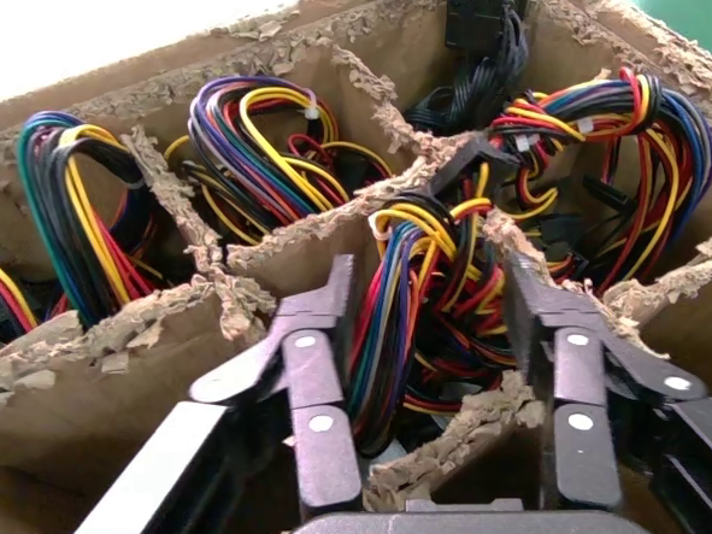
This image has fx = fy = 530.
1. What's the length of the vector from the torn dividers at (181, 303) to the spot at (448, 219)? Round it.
Around 9 centimeters
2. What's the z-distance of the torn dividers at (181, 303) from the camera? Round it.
Around 16 centimeters
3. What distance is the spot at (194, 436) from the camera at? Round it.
Around 8 centimeters
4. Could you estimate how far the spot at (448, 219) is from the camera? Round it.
Around 16 centimeters
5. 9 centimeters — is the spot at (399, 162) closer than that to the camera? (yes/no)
No
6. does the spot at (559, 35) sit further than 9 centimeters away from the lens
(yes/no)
Yes
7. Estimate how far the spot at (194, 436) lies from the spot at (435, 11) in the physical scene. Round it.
Around 22 centimeters
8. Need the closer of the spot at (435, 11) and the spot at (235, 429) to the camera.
The spot at (235, 429)
